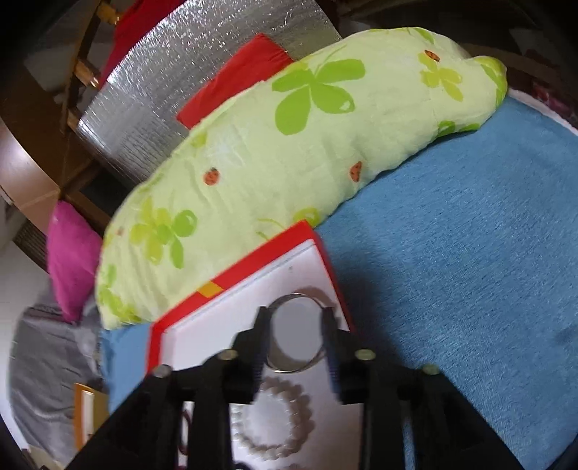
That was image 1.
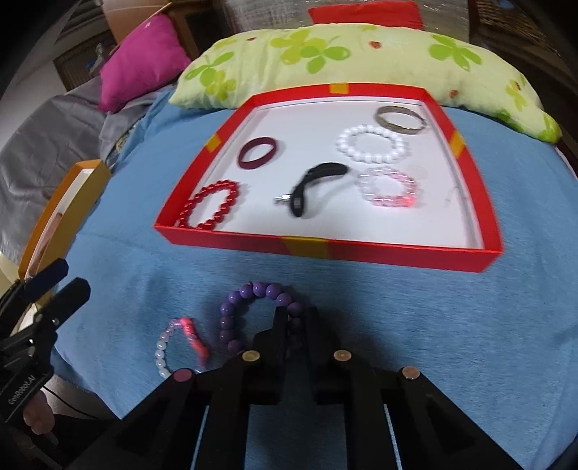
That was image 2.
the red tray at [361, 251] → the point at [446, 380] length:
9.6 cm
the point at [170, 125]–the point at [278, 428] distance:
59.9 cm
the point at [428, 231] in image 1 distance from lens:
14.5 cm
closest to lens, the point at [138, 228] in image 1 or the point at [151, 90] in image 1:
the point at [138, 228] in image 1
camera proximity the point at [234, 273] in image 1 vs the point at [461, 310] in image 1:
the point at [461, 310] in image 1
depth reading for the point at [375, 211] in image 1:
18.3 cm
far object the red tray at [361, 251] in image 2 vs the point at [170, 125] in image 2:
the point at [170, 125] in image 2
